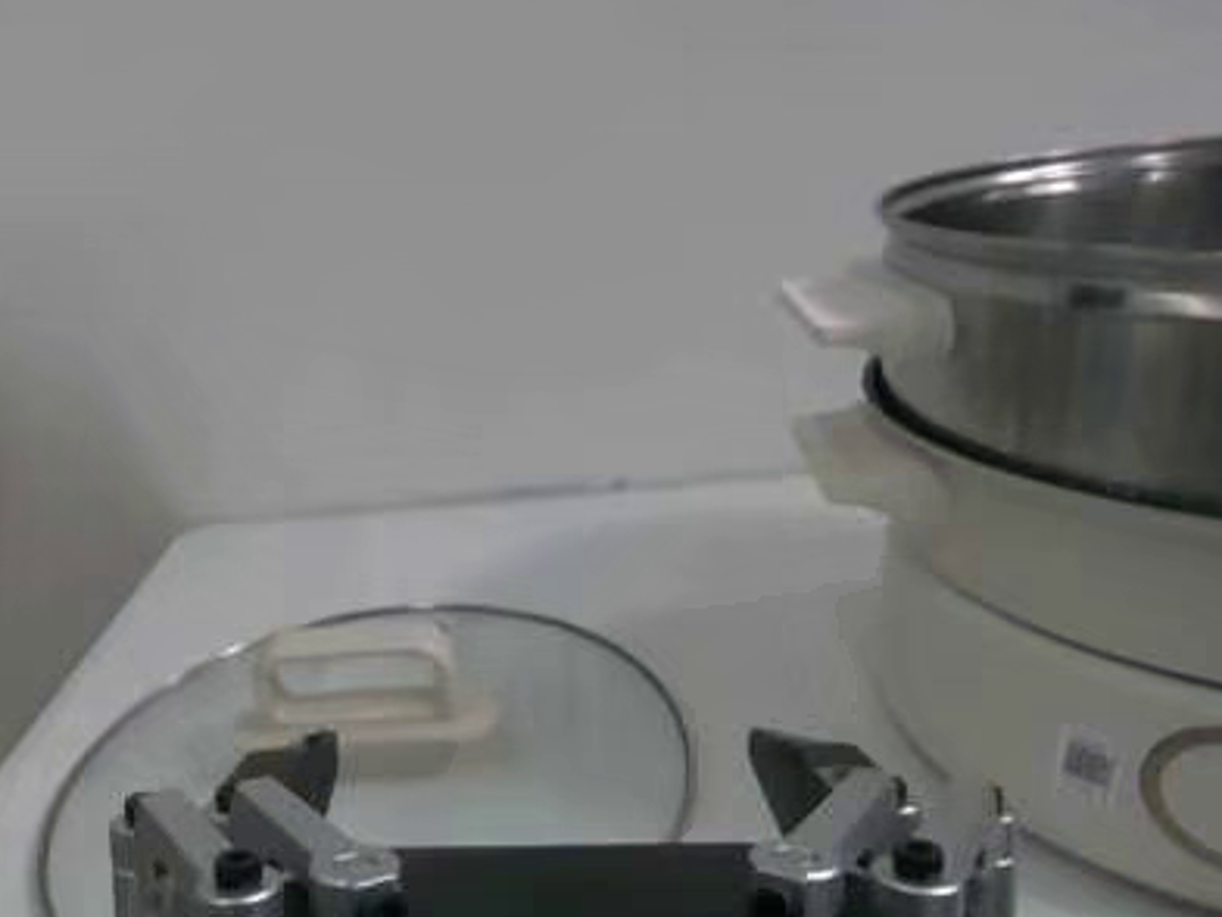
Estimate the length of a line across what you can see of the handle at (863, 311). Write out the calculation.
Real size ≈ 5.5 cm
Endpoints: (790, 311), (952, 311)
Size in pixels = 952 - 790 = 162 px
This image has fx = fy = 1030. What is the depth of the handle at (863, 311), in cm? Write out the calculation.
Depth = focal length × real size / size in pixels = 1030 × 5.5 / 162 = 35.0 cm
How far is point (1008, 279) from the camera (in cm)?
30.8
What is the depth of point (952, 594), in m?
0.372
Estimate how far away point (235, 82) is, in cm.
64.0
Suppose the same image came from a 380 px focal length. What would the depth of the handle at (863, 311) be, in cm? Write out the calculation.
Depth = focal length × real size / size in pixels = 380 × 5.5 / 162 = 12.9 cm
